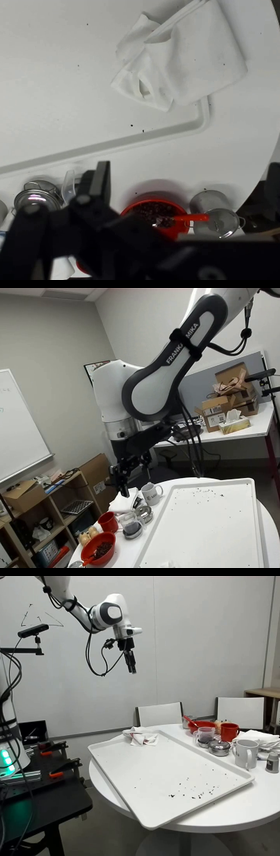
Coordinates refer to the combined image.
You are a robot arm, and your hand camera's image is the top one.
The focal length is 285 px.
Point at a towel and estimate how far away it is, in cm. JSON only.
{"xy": [191, 54], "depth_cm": 44.5}
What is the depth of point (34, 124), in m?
0.560
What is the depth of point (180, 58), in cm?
44.4
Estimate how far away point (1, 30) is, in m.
0.471
